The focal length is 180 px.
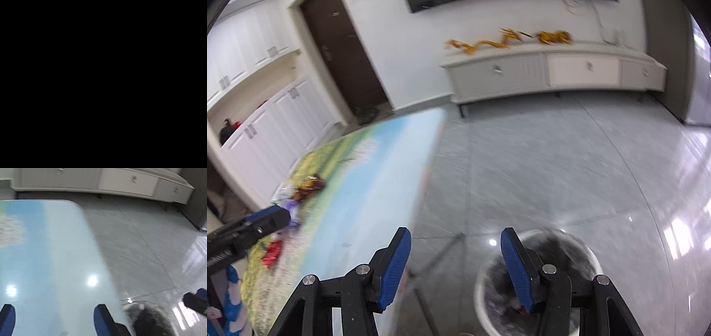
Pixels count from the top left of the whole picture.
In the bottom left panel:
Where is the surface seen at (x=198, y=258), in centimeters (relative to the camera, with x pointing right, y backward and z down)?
(85.3, -141.9, 4.4)

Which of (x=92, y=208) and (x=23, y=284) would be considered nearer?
(x=23, y=284)

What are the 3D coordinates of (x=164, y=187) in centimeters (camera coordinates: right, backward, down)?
(62.8, -162.2, -62.4)

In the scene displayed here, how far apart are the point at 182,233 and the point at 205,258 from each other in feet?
1.09

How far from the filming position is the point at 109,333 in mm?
88

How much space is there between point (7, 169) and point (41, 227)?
1249mm

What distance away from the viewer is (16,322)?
191mm

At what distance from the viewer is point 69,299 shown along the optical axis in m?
0.24

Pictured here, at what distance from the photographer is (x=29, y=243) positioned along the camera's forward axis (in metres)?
0.29

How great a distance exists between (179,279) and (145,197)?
0.86m

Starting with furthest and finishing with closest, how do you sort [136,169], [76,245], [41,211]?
[136,169], [41,211], [76,245]

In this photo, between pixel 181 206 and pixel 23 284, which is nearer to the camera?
pixel 23 284

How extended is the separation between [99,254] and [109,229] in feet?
3.07

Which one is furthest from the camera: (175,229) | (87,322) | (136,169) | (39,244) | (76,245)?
(175,229)

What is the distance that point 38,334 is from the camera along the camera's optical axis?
0.629 ft

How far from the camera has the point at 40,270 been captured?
0.26 meters

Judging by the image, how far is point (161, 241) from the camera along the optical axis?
1379mm

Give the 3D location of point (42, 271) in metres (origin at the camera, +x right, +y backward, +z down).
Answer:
(-0.093, -0.262, 0.029)

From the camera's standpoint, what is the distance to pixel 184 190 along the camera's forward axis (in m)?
1.75

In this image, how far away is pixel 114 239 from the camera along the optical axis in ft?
3.89

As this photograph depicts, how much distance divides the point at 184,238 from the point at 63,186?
3.847 feet

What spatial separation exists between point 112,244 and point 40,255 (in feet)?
2.87

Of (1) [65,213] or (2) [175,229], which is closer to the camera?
(1) [65,213]
